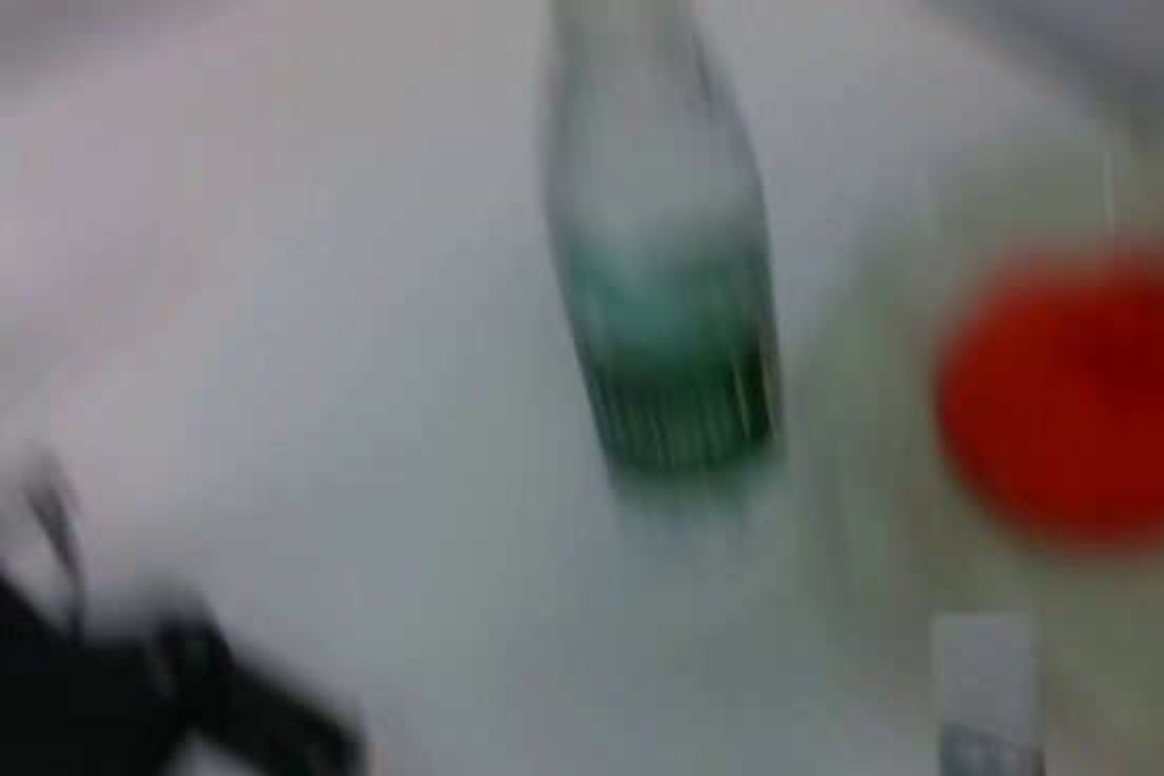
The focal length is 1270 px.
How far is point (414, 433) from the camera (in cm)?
47.5
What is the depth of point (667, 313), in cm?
34.2
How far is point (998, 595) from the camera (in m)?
0.383
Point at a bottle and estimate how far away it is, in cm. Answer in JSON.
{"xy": [665, 275], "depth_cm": 33.4}
